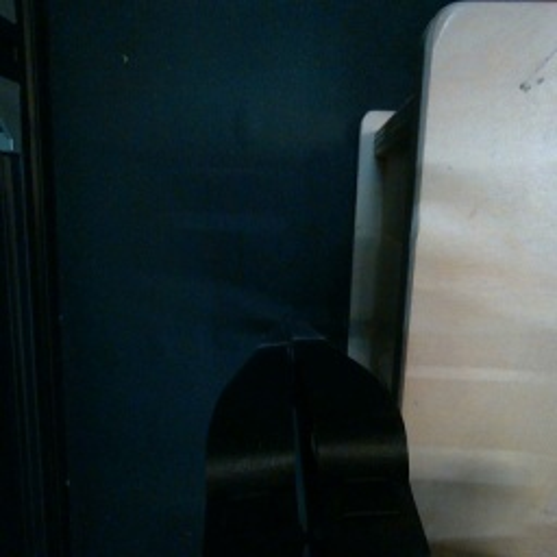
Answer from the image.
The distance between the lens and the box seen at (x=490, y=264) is 0.104 metres.
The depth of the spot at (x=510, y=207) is 0.102 metres.
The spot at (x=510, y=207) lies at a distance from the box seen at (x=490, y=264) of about 0.014 metres.
